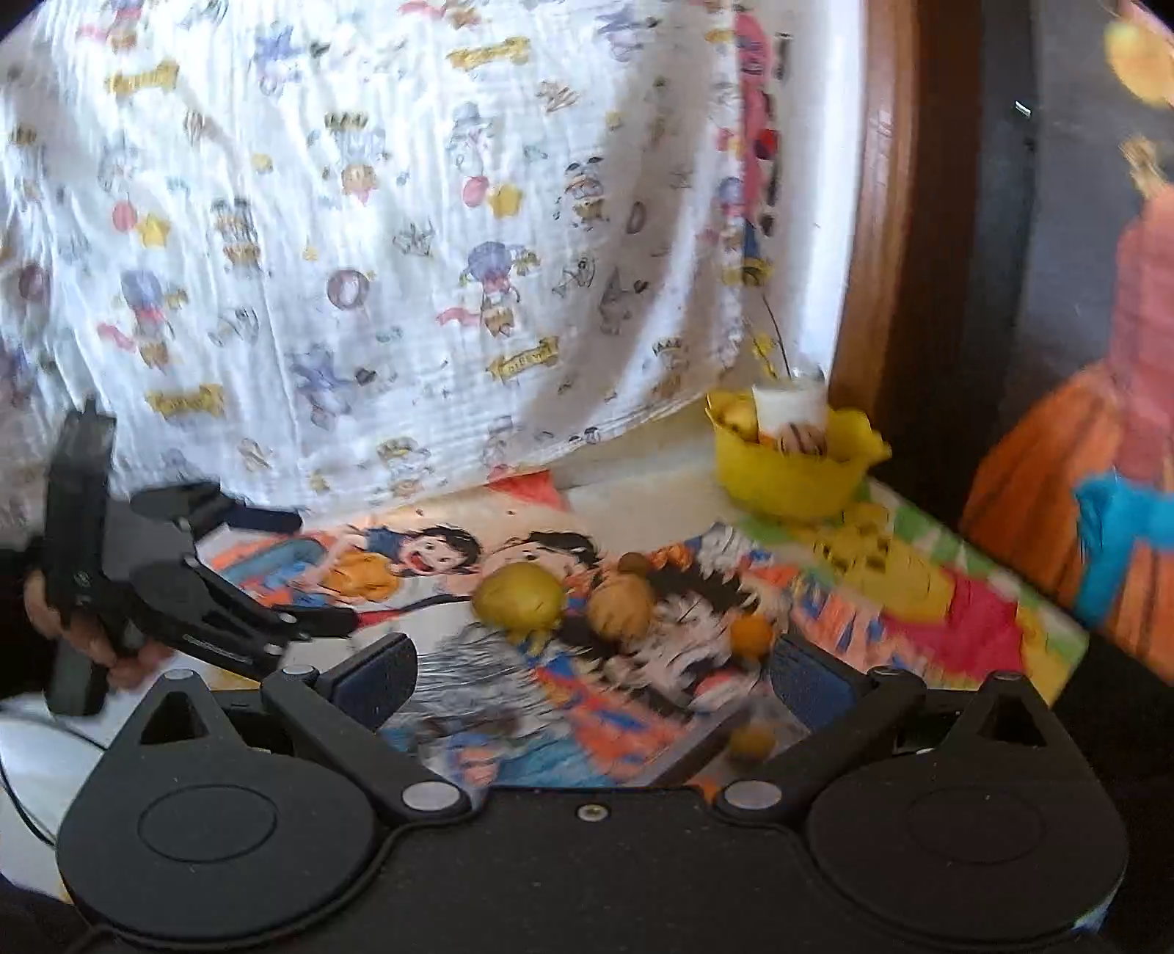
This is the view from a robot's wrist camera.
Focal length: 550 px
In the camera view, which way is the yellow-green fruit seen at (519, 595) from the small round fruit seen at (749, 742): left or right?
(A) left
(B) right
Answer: A
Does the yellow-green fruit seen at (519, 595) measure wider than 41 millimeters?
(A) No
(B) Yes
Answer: B
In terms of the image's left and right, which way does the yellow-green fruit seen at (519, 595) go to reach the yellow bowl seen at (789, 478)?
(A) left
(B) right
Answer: B
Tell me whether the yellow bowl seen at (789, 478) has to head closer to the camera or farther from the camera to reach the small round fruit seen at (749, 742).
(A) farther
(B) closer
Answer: B
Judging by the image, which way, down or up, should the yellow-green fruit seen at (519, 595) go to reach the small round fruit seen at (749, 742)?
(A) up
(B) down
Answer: B
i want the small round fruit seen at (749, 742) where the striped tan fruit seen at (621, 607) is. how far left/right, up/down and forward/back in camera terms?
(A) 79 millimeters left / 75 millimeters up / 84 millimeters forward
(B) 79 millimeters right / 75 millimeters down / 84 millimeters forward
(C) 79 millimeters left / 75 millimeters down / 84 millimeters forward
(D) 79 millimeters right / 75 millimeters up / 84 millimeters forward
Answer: A
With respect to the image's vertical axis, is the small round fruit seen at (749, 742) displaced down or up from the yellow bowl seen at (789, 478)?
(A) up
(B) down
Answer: B
